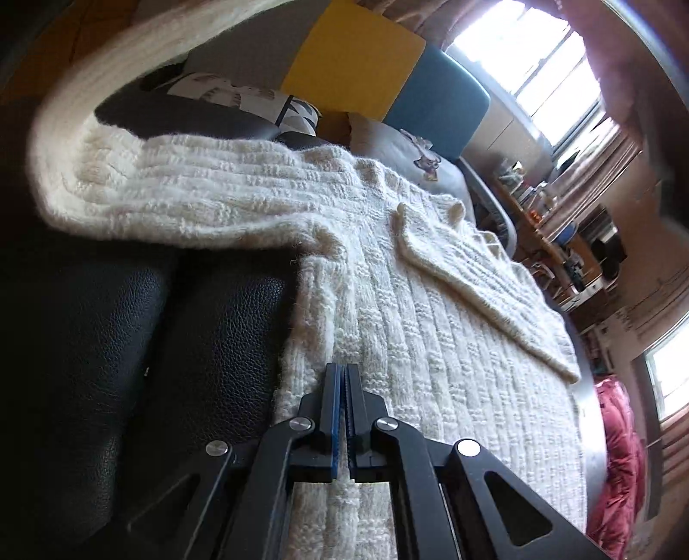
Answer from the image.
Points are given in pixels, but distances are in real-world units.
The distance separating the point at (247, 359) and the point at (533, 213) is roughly 158.4 cm.
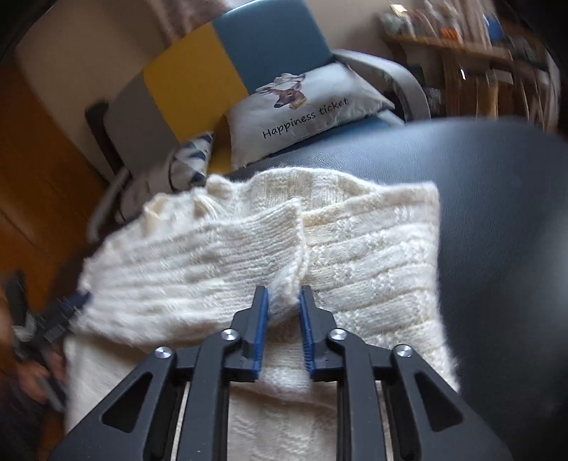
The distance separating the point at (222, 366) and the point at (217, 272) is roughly 9.2 cm.
